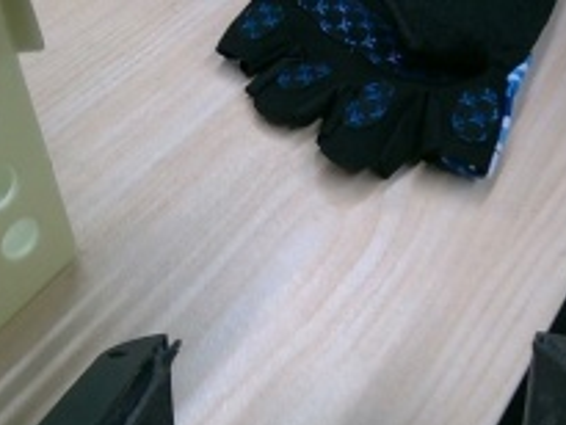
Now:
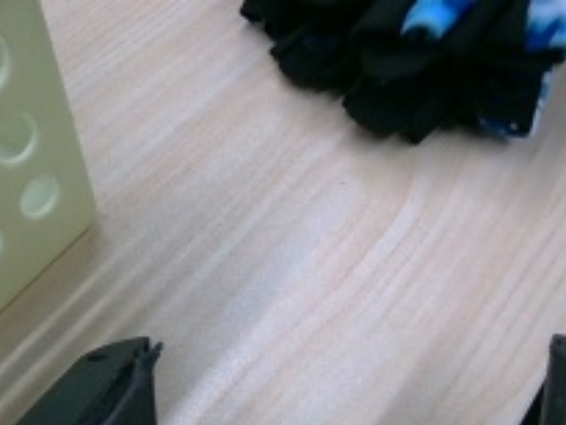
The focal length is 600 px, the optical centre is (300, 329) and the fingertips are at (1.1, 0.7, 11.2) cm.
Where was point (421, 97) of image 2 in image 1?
[389, 135]
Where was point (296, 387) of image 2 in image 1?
[267, 419]
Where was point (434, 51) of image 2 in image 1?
[400, 94]
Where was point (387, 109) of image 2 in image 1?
[358, 145]
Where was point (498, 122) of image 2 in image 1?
[459, 163]
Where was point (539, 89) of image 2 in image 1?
[498, 134]
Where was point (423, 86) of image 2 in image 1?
[391, 125]
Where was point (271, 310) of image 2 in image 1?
[245, 342]
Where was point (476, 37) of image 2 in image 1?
[438, 82]
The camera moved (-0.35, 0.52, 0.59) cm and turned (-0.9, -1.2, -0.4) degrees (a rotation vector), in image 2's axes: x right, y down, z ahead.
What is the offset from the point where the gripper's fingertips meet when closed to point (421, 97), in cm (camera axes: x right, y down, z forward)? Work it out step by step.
Same point in image 1: (389, 135)
Lens distortion: small
With the camera's turn undone = (389, 135) rotated by (0.9, 1.2, 0.4) degrees = (404, 125)
Shift in y = 125 - 97 = 28 px
Pixels from centre = 125 - 329 = -204 px
Depth = (focal length * move down - pixels from centre * move ahead) / shift = (600 * 0.52 - (-204) * 0.59) / 28 = (312 - (-120.36)) / 28 = 432.36 / 28 = 15.4 cm
Right of the camera = (x - centre x) * depth / focal length = (421 - 300) * 15.4 / 600 = 3.1 cm
Down from the camera = (y - centre y) * depth / focal length = (97 - 329) * 15.4 / 600 = -6.0 cm
Offset = (right, down, depth) - fingertips = (3.1, -6.0, 15.4) - (1.1, 0.7, 11.2) = (2.0, -6.7, 4.2) cm
Between the fingers? no
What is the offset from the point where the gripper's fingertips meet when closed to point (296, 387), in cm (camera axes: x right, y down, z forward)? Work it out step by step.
Same point in image 1: (267, 419)
Lens distortion: small
With the camera's turn undone = (267, 419) rotated by (0.9, 1.2, 0.4) degrees = (279, 409)
Shift in y = 409 - 387 = 22 px
Pixels from centre = 409 - 329 = 80 px
Depth = (focal length * move down - pixels from centre * move ahead) / shift = (600 * 0.52 - 80 * 0.59) / 22 = (312 - 47.2) / 22 = 264.8 / 22 = 12.0 cm
Right of the camera = (x - centre x) * depth / focal length = (296 - 300) * 12.0 / 600 = -0.1 cm
Down from the camera = (y - centre y) * depth / focal length = (387 - 329) * 12.0 / 600 = 1.2 cm
Offset = (right, down, depth) - fingertips = (-0.1, 1.2, 12.0) - (1.1, 0.7, 11.2) = (-1.2, 0.5, 0.8) cm
Between the fingers? maybe
